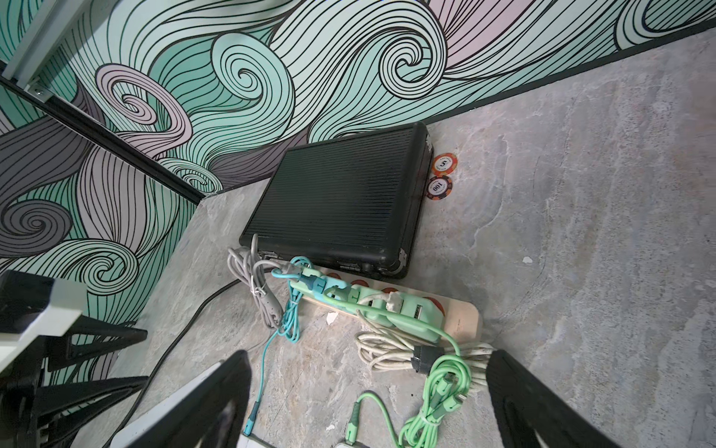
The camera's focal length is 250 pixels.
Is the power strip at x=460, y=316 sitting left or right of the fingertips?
right

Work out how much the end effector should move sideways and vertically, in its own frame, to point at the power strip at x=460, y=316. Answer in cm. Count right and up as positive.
9.3, -10.0

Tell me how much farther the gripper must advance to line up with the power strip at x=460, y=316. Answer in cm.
12.1

